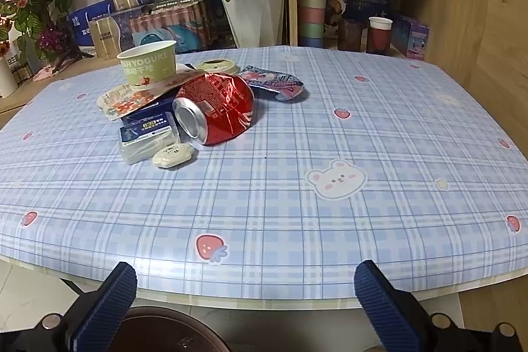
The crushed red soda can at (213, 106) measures 10.4cm across.
